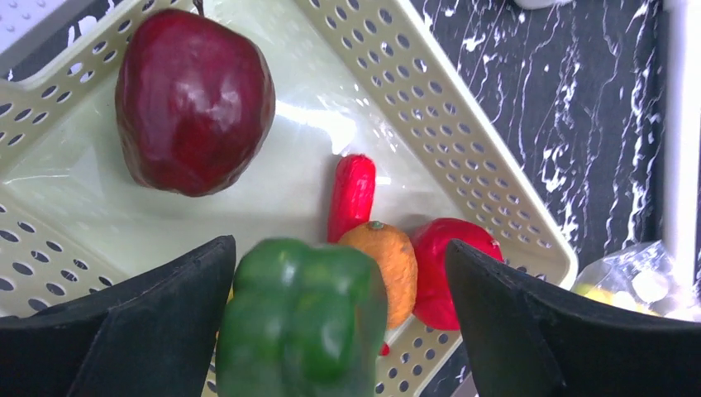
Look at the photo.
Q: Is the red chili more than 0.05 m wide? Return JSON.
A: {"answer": false}
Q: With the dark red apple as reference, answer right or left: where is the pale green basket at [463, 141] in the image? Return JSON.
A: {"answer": "right"}
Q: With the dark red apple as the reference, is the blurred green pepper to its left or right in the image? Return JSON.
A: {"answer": "right"}
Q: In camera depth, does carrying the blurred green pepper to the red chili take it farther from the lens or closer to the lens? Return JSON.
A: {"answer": "farther"}
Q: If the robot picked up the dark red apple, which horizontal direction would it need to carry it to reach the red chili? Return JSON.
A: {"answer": "right"}
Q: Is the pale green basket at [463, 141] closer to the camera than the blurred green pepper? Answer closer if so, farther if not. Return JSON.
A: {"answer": "farther"}
